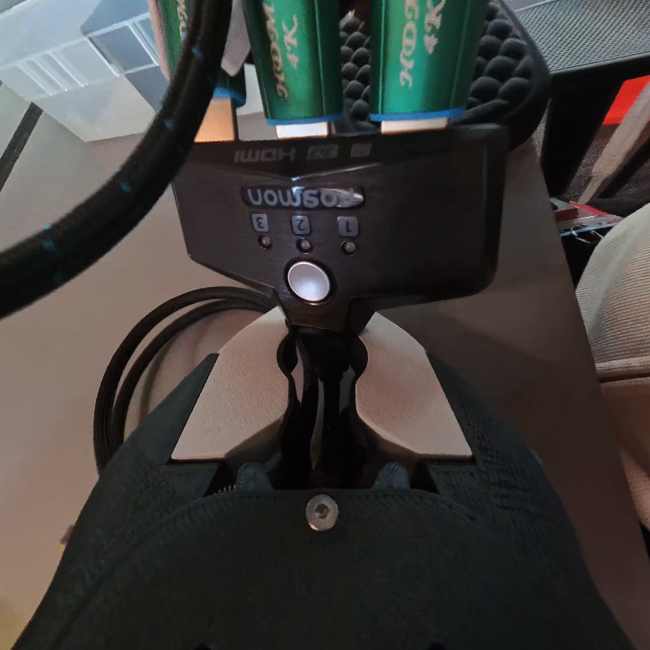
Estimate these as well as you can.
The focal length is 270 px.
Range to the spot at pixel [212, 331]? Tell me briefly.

Around 18.2cm.

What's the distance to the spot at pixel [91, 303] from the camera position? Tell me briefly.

Its depth is about 22.6cm.

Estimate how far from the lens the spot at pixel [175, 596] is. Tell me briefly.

The depth is 4.0cm.

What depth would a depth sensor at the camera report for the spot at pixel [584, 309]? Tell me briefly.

That's 17.6cm.

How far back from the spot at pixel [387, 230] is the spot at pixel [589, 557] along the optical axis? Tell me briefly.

It's 3.6cm deeper.

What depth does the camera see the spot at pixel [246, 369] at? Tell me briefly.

The spot at pixel [246, 369] sits about 8.6cm away.

